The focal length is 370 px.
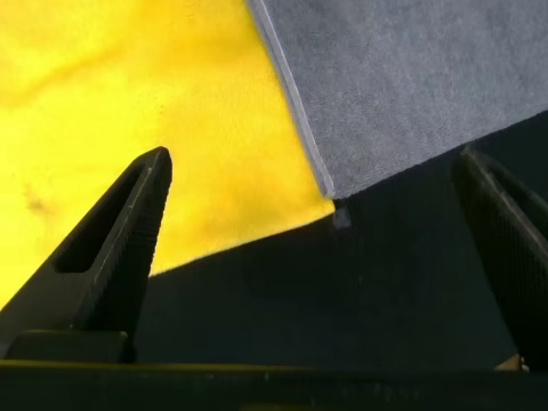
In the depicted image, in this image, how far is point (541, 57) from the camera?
284 mm

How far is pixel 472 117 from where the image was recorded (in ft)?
0.892

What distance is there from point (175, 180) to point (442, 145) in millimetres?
189

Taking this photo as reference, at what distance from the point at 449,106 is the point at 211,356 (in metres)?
0.243

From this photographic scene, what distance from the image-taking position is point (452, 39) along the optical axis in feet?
0.867

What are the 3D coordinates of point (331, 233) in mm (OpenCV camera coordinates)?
(41, 20, 264)

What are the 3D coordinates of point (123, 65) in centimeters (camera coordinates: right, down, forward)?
(-8.7, -8.1, 21.1)

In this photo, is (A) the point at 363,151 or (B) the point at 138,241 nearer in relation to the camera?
(B) the point at 138,241

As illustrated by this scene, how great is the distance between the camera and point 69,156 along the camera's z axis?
20.7 centimetres

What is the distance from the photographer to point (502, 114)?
27.8 cm

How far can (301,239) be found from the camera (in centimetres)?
25.9

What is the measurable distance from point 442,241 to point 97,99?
0.259 metres

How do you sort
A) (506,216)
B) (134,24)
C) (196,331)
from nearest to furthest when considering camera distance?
1. (506,216)
2. (134,24)
3. (196,331)

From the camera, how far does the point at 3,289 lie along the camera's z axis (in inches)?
7.98

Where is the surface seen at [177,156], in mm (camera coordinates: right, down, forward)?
(-58, -29, 221)

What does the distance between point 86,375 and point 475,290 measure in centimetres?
30.7

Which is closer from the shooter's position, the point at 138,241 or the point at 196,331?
the point at 138,241

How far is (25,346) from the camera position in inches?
2.55

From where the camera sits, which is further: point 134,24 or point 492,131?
point 492,131

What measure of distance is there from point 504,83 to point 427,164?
0.276 feet

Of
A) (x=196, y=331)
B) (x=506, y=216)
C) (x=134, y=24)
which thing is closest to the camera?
(x=506, y=216)

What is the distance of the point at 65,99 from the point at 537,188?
349 mm

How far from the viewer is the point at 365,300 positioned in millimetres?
273
